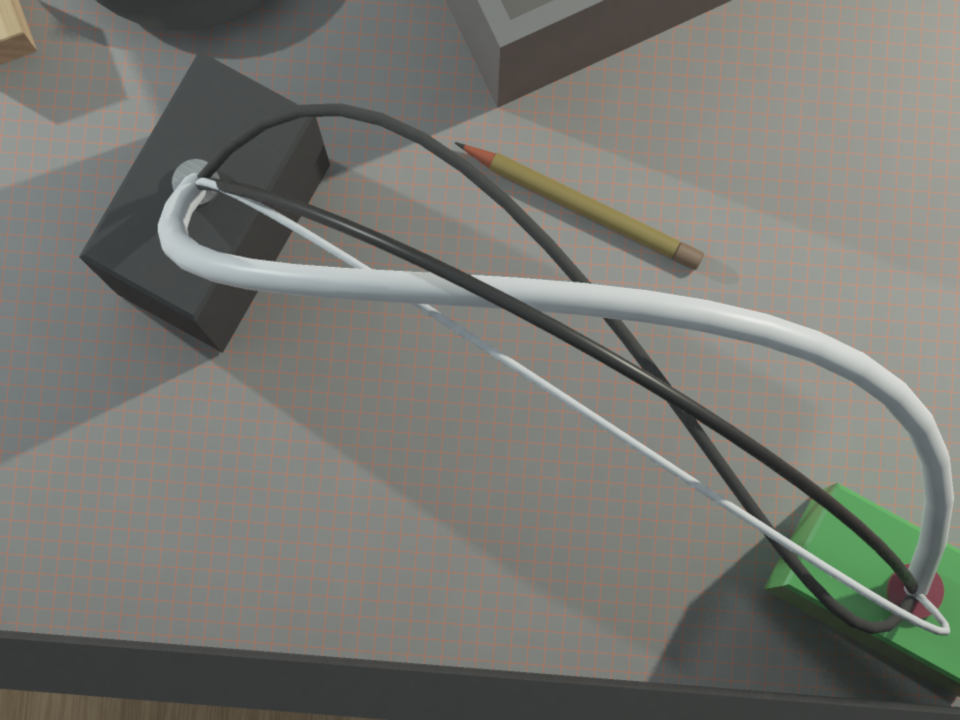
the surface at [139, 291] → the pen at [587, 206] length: 244 millimetres
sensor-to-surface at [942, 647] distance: 1058 millimetres
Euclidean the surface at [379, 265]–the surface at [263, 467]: 120 millimetres
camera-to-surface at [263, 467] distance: 1141 millimetres
